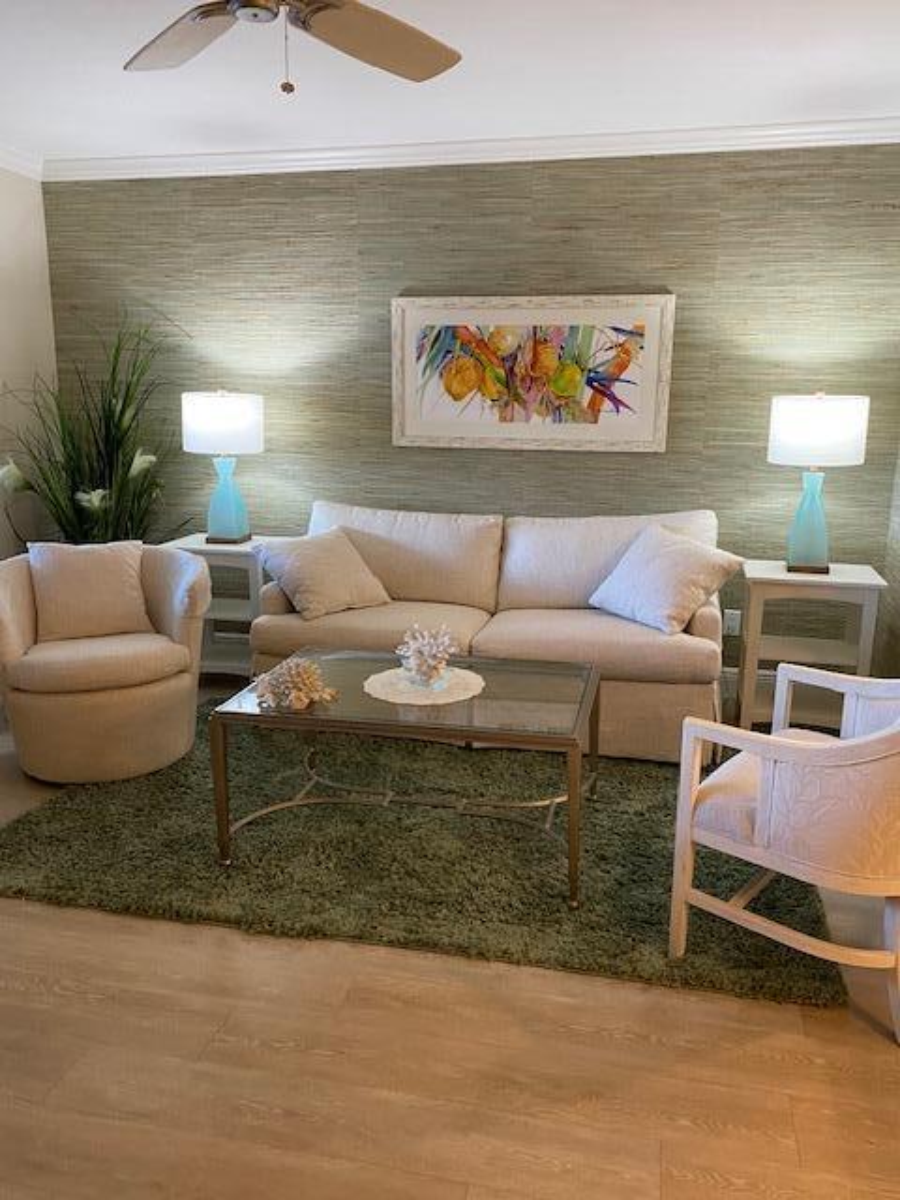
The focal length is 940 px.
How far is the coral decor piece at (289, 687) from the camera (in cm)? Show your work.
Edges: (254, 692), (335, 692)
Real size ≈ 24.2 cm
Size in pixels = 335 - 254 = 81 px
Depth = focal length * real size / size in pixels = 940 * 24.2 / 81 = 280.8 cm
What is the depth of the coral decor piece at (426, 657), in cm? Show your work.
Edges: (426, 628), (426, 688)
Real size ≈ 18.8 cm
Size in pixels = 688 - 628 = 60 px
Depth = focal length * real size / size in pixels = 940 * 18.8 / 60 = 294.5 cm
